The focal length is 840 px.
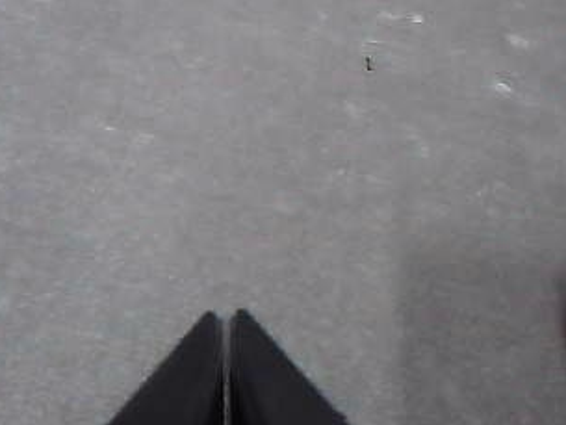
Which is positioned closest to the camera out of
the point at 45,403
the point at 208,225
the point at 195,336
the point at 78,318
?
the point at 195,336

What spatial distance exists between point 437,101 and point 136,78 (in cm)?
16.6

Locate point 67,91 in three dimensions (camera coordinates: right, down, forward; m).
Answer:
(-0.102, -0.057, 0.393)

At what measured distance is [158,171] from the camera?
1.183 feet

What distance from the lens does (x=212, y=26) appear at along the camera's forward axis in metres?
0.480

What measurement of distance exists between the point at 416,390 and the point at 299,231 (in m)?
0.084

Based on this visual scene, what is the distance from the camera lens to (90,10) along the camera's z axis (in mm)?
465

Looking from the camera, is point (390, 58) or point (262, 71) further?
point (390, 58)

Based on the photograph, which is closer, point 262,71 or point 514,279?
point 514,279

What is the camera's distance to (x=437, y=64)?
1.648 feet

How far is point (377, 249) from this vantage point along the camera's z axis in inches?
13.85

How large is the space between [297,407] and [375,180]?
0.299 metres

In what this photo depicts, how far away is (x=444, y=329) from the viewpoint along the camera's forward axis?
324 millimetres

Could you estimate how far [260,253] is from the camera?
335mm

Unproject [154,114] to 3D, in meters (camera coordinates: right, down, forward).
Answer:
(-0.061, -0.047, 0.395)

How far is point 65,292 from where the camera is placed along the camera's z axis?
0.295m

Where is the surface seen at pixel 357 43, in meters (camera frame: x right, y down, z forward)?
(0.045, -0.101, 0.501)

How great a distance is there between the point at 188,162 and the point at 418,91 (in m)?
0.160

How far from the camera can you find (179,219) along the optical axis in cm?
33.9

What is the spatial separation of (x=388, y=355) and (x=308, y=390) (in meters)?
0.210

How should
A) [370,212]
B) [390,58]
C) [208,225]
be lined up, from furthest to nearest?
1. [390,58]
2. [370,212]
3. [208,225]

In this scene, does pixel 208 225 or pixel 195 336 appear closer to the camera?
pixel 195 336

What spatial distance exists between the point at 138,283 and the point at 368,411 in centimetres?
9.1
